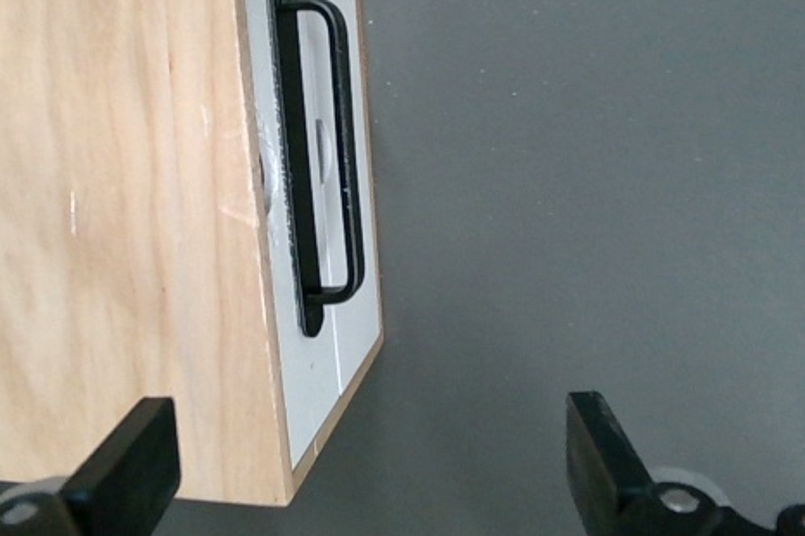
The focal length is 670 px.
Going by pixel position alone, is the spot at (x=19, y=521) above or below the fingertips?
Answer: Below
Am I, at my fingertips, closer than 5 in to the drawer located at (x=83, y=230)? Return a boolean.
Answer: False
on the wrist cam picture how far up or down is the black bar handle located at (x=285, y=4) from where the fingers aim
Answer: 5.4 in up
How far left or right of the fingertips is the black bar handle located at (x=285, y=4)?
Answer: 2.2 in left
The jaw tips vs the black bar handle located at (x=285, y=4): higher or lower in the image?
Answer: Lower
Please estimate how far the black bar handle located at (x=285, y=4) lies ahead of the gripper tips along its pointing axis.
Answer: 7.4 in
